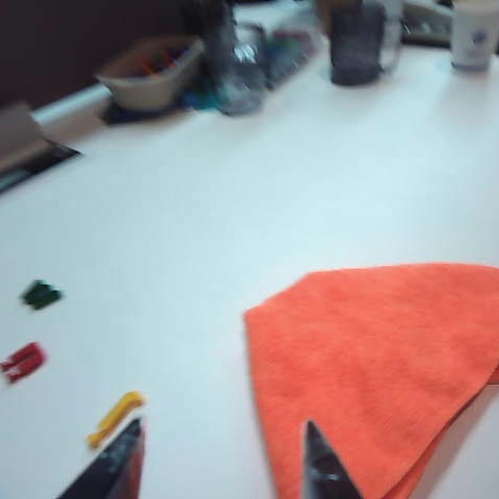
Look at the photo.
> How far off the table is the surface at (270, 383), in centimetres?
2.6 centimetres
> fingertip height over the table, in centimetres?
18.4 centimetres
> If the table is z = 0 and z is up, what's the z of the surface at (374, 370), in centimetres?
1.6 centimetres
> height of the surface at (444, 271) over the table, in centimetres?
1.7 centimetres
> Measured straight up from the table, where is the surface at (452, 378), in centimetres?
1.5 centimetres
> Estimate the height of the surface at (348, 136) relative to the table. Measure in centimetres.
0.0 centimetres
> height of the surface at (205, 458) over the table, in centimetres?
0.0 centimetres
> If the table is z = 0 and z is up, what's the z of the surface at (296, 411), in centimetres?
2.7 centimetres
